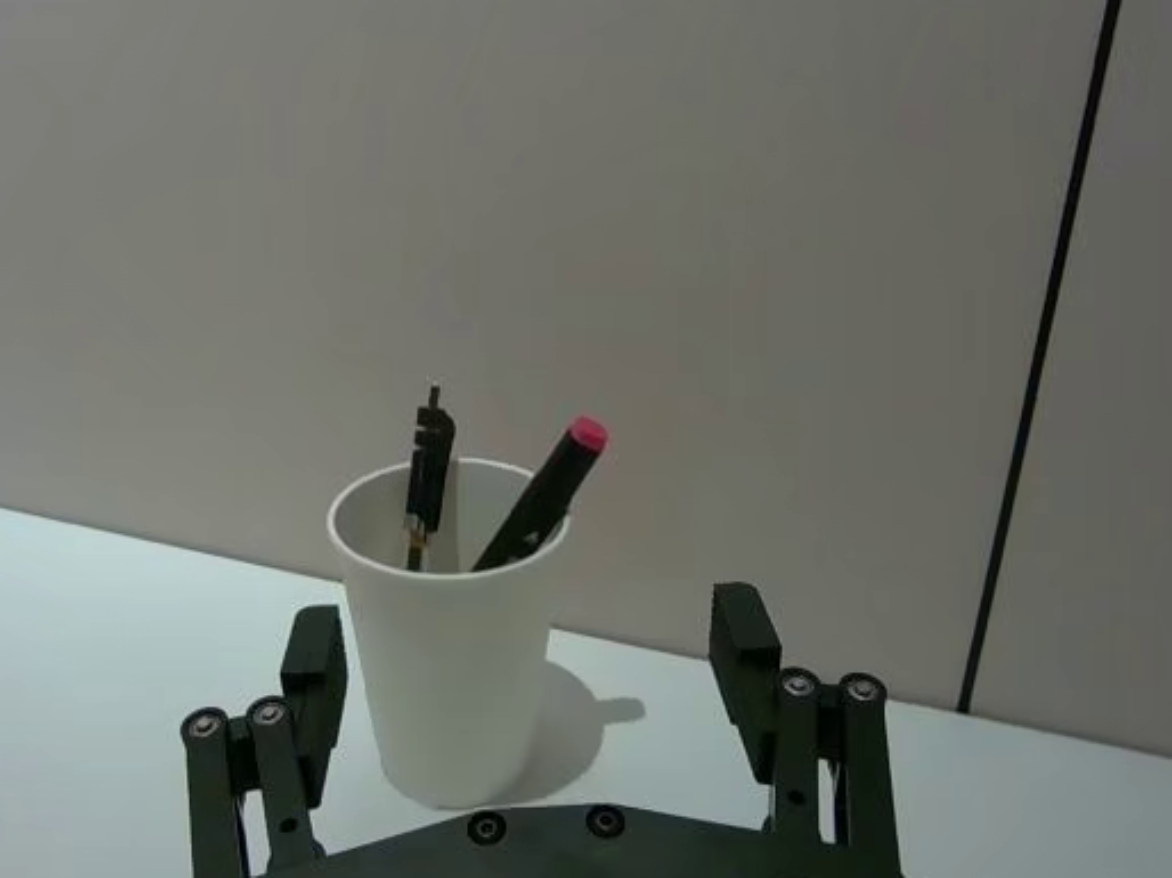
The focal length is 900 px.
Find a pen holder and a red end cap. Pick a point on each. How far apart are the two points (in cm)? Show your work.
Pen holder: at (452, 639), depth ~ 29.4 cm
Red end cap: at (584, 429), depth ~ 30.9 cm
Gap in the image plane ~ 8.1 cm
Depth gap = 30.9 - 29.4 = 1.5 cm
Straight-line distance = sqrt(gap in the image plane**2 + depth gap**2) = sqrt(8.1**2 + 1.5**2) = 8.2 cm
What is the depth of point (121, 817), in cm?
34.5
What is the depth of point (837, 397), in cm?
36.0
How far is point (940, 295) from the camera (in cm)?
33.4
